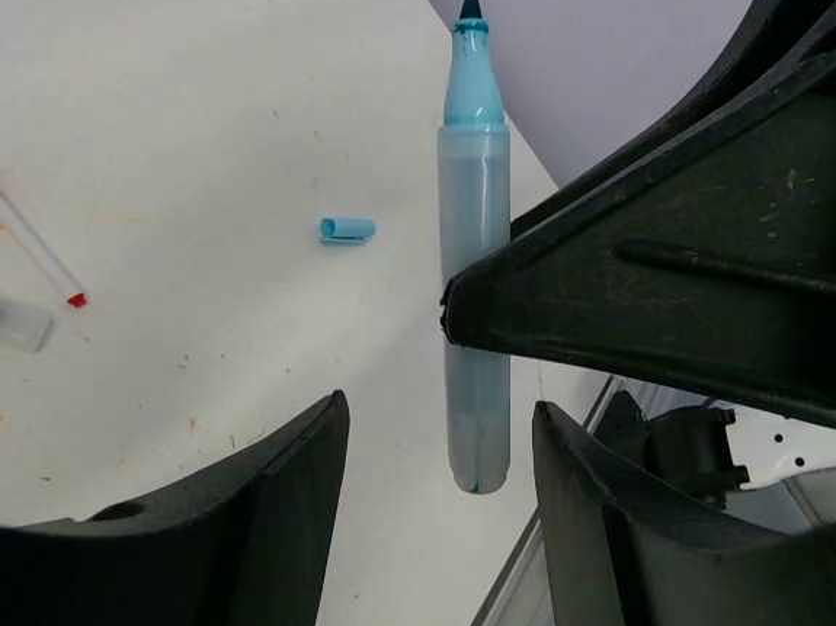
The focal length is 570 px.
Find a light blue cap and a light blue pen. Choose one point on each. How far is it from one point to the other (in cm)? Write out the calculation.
Light blue cap: at (354, 231), depth ≈ 45.1 cm
Light blue pen: at (473, 140), depth ≈ 10.5 cm
Difference across the image ≈ 10.2 cm
Depth difference = 45.1 − 10.5 = 34.6 cm
Distance = √(difference across the image² + depth difference²) = √(10.2² + 34.6²) = 36.1 cm
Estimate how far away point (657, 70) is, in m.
0.600
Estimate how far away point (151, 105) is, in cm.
39.3
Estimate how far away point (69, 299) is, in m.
0.325
